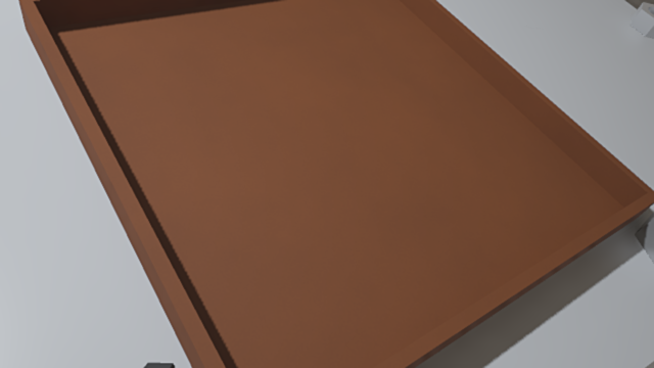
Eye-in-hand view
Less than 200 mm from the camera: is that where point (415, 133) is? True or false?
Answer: False.
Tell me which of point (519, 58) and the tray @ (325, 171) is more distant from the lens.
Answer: Point (519, 58).
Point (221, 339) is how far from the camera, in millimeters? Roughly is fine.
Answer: 162 mm.
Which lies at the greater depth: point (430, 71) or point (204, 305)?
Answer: Point (430, 71).
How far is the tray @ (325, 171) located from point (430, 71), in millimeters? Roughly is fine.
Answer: 105 mm.
